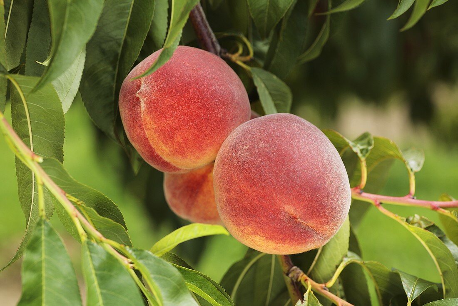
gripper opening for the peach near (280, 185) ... 75 millimetres
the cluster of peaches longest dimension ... 141 millimetres
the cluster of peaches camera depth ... 394 millimetres
